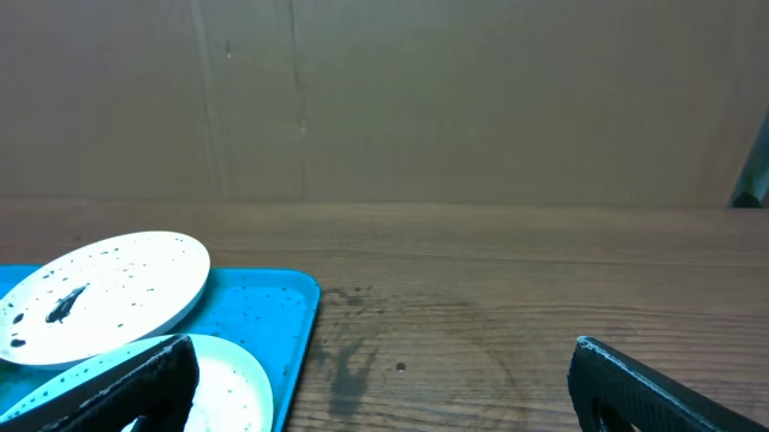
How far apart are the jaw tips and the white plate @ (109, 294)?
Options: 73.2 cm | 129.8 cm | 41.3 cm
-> 41.3 cm
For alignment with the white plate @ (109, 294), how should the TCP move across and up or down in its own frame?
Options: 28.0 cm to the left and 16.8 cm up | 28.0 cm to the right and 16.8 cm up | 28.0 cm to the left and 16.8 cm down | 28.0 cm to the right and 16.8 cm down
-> 28.0 cm to the left and 16.8 cm down
